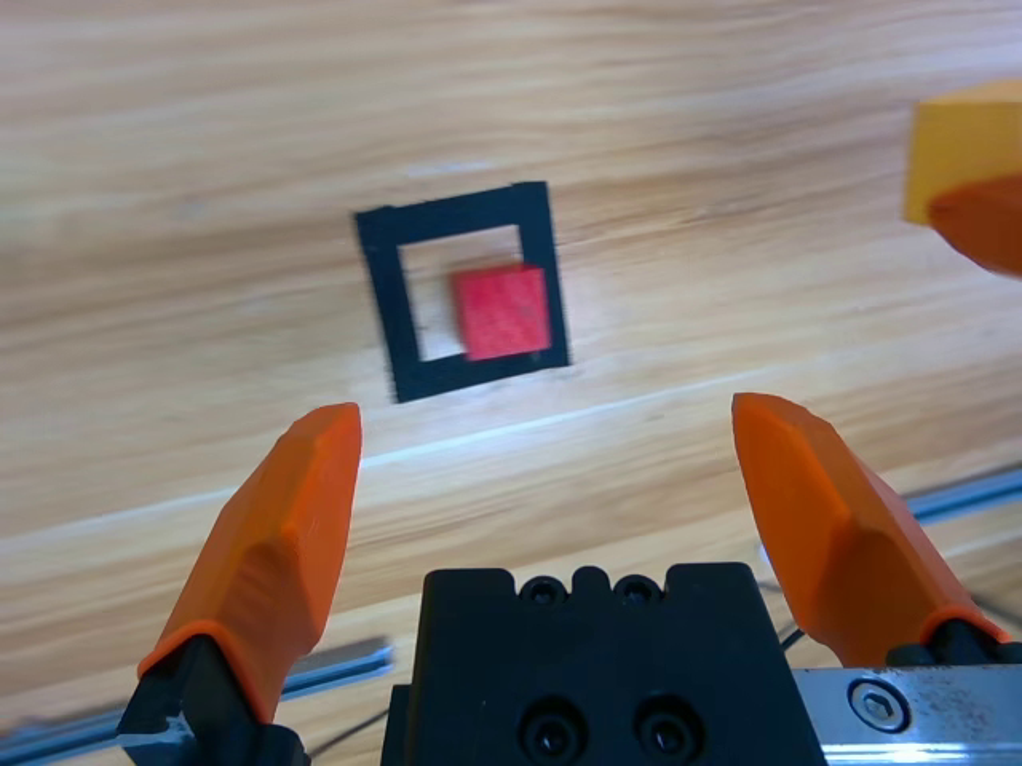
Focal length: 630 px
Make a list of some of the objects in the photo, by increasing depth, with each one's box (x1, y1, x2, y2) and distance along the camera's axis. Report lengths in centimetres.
- red cube: [454, 263, 551, 361], 31.2 cm
- black square tape outline: [355, 182, 570, 402], 32.1 cm

